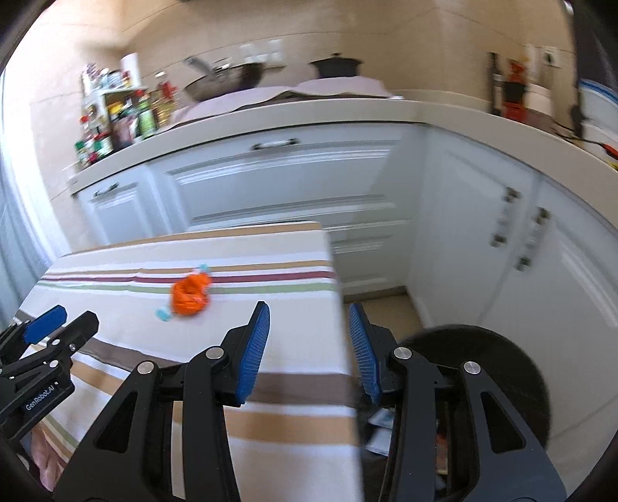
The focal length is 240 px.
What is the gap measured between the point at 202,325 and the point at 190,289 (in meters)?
0.039

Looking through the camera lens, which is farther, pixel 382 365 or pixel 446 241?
pixel 446 241

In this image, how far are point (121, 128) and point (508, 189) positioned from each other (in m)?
1.049

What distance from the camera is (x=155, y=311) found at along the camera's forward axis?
0.236 metres

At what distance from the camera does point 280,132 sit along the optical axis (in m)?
0.548

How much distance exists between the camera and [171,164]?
0.562m

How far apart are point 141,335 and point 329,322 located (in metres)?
0.209

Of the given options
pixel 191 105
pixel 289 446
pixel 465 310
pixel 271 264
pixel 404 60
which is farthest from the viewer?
pixel 404 60

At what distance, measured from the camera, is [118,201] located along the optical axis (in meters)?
0.590

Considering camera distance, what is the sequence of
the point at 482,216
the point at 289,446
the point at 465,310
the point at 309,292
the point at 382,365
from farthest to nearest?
the point at 465,310 > the point at 482,216 > the point at 309,292 > the point at 289,446 > the point at 382,365

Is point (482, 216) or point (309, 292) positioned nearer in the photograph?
point (309, 292)

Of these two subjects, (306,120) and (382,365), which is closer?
(382,365)

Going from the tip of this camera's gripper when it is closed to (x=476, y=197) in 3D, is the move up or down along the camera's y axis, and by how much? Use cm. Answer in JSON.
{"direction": "up", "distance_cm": 14.6}

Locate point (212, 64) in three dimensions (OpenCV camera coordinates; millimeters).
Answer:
(-463, -872, 804)

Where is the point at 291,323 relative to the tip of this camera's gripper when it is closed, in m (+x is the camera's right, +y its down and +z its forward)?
(-0.018, 0.033, 0.087)

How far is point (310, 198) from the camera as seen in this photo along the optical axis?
0.669 m

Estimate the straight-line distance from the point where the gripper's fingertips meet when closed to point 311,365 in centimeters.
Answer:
7.6

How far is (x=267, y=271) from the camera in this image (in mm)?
282

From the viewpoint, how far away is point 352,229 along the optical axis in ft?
2.433

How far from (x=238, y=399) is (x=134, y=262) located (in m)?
0.383

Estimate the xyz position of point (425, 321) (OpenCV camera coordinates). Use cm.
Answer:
(40.1, 25.0, 73.2)

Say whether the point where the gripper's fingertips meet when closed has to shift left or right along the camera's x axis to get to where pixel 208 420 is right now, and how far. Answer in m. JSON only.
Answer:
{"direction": "left", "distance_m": 0.028}

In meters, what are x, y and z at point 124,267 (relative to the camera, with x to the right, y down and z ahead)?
(-0.319, 0.031, 0.319)

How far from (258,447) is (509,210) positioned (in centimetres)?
46.6

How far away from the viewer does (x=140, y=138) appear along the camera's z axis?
67.5 cm

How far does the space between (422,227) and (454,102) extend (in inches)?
16.99

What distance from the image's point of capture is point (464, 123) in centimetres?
36.1
